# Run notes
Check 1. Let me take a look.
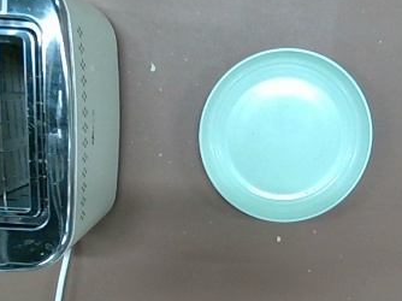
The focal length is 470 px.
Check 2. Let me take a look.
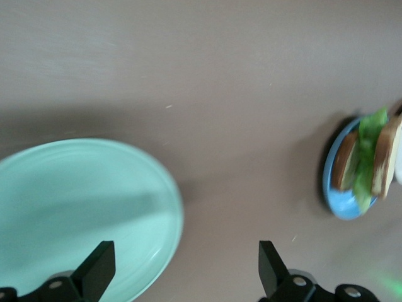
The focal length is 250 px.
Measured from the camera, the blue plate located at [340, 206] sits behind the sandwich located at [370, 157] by ten centimetres.
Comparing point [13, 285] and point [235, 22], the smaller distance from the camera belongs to point [13, 285].
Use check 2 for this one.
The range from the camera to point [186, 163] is twenty-nine centimetres.
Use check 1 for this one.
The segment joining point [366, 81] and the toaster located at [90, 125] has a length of thirty-two centimetres.
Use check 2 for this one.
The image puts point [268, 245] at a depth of fourteen centimetres.
